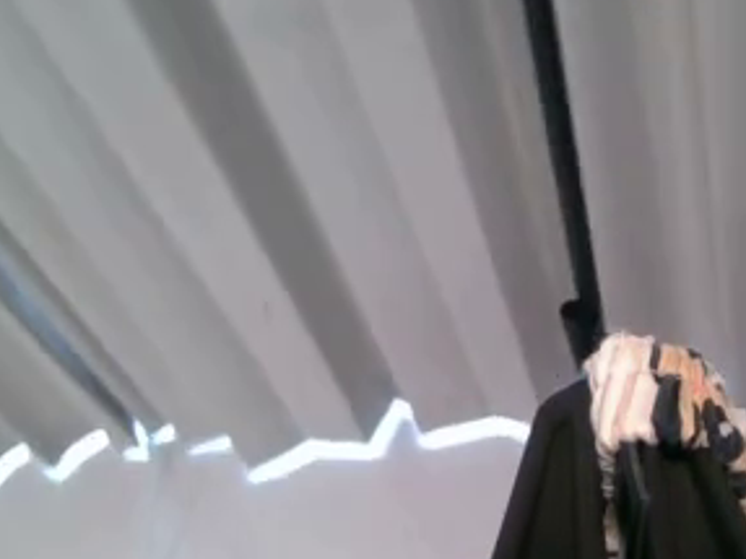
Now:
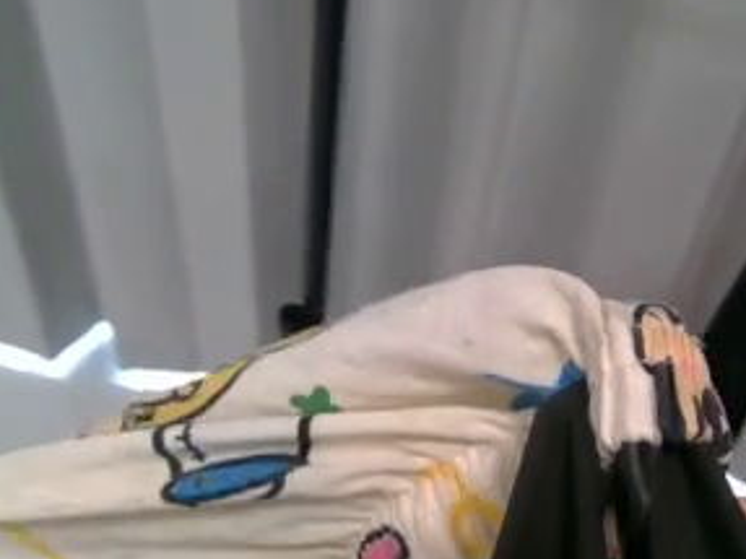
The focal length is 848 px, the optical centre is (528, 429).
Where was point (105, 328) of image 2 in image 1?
[400, 404]
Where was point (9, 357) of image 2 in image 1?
[336, 451]
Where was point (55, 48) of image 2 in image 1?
[302, 169]
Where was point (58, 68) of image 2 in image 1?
[309, 186]
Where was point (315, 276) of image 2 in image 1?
[588, 253]
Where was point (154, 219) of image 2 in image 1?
[417, 289]
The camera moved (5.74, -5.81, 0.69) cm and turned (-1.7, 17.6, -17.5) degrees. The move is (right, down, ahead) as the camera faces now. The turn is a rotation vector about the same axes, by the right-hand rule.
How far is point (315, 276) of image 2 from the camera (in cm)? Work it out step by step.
Match in image 1: (588, 253)
Lens distortion: small
With the camera's turn undone = (588, 253) rotated by (1.7, -17.6, 17.5) degrees = (384, 210)
Disparity in x = 384 − 315 = 69 px
Pixels from centre = 384 − 528 = -144 px
Depth = (focal length × move right − pixels from centre × move ahead) / disparity = (848 × 5.74 − (-144) × 0.69) / 69 = (4867.52 − (-99.36)) / 69 = 4966.88 / 69 = 72.0 cm
